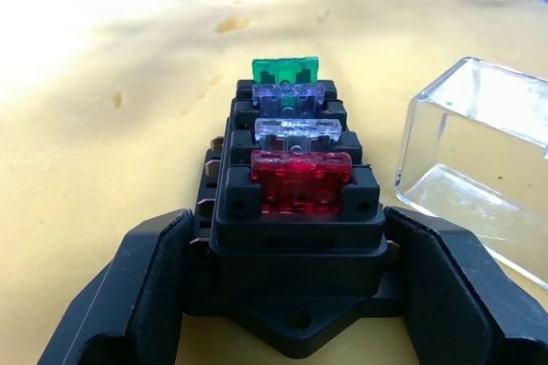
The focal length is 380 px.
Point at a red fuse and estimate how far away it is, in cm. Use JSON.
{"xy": [300, 182], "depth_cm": 7.6}
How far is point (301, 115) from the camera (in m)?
0.112
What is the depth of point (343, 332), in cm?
8.8
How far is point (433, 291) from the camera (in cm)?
7.3
